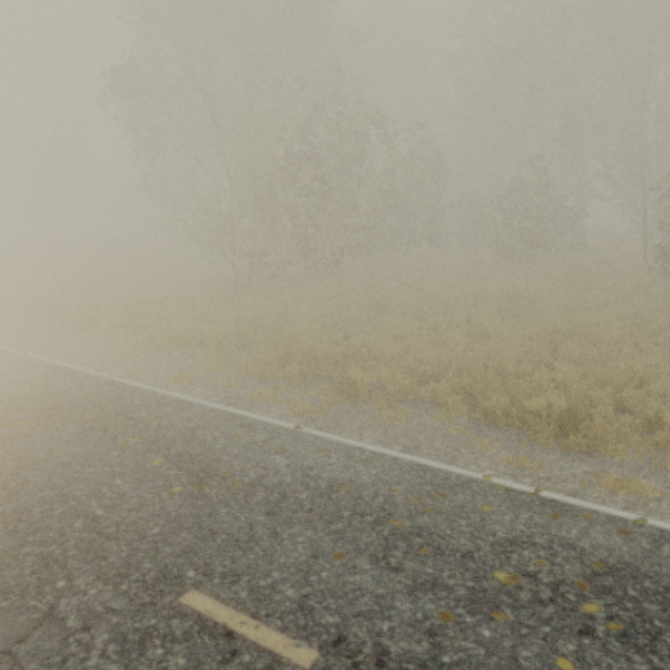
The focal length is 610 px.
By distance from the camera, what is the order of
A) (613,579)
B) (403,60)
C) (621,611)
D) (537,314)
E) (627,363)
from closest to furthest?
1. (621,611)
2. (613,579)
3. (627,363)
4. (537,314)
5. (403,60)

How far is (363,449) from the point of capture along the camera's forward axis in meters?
9.16

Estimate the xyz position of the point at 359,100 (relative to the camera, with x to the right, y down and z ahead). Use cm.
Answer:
(91, -837, 2059)

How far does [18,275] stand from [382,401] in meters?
19.9

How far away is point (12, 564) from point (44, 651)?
4.90 feet

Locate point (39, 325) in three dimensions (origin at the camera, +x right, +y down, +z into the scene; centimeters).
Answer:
(-828, -45, 1828)

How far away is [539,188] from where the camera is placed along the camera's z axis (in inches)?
978

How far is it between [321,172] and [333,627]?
17099mm

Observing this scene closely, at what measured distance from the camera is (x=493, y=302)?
17279 mm

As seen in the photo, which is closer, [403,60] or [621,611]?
[621,611]

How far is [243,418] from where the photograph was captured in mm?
10475

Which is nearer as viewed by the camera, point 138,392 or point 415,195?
point 138,392

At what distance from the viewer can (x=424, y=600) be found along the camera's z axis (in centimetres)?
593

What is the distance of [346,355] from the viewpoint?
517 inches

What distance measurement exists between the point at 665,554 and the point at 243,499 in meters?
4.68

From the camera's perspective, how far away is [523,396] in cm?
1054

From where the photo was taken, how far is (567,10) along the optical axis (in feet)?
88.2

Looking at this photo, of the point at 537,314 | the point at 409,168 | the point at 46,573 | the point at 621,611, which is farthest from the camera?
the point at 409,168

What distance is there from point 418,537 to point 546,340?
8.35m

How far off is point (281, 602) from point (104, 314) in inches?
532

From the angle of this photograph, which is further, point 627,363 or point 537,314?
point 537,314

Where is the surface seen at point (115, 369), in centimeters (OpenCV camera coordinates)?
(-466, 60, 1394)
